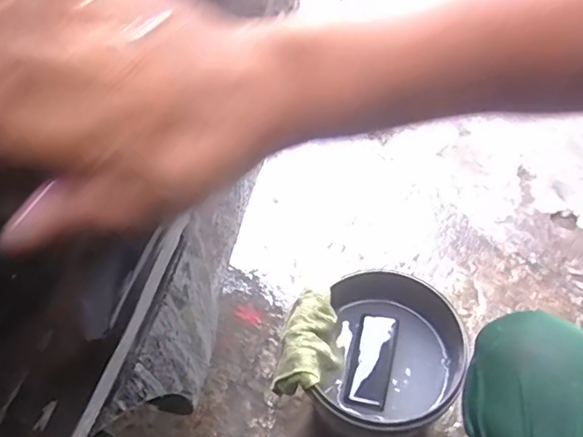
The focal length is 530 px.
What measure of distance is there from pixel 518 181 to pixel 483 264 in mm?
288

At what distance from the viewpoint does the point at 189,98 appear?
214mm

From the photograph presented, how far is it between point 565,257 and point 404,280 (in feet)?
1.711

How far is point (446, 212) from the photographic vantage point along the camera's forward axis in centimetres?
112.0

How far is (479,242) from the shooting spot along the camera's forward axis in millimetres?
1071

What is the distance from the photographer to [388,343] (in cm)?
77.6

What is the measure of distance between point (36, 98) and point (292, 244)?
940 millimetres

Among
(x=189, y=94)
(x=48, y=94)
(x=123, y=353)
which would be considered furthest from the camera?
(x=123, y=353)

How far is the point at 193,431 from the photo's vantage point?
87.6cm

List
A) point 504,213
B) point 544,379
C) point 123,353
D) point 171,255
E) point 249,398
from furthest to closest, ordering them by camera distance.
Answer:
point 504,213, point 249,398, point 544,379, point 171,255, point 123,353

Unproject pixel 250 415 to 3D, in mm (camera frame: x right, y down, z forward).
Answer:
(-70, 342, 894)

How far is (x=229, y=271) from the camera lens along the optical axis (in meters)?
1.050

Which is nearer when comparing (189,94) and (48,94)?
(48,94)

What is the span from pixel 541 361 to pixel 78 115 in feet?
1.712

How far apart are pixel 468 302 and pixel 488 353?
16.63 inches

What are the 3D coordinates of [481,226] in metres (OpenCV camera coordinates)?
(0.393, 0.020, 1.109)

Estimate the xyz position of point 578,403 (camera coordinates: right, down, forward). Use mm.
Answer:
(274, 178, 501)

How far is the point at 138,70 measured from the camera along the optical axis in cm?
19.8

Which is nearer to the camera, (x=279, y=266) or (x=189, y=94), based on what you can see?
(x=189, y=94)

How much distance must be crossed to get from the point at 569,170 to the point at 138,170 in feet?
3.990

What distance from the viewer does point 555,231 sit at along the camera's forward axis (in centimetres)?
114.5

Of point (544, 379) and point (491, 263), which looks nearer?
point (544, 379)

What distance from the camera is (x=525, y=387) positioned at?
1.750 feet
